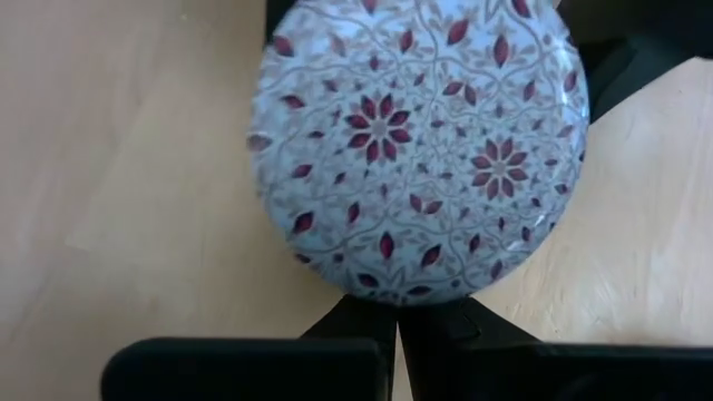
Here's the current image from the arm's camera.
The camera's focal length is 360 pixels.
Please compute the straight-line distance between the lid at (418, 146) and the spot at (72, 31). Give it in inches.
Approximately 4.2 in.
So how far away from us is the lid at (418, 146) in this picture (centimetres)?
Approximately 6.8 cm.
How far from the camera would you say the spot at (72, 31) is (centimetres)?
Approximately 10.2 cm.
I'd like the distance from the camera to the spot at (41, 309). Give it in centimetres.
Approximately 8.9 cm.
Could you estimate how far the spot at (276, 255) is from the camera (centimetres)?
Approximately 10.7 cm.
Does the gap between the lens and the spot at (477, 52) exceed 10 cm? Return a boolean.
False
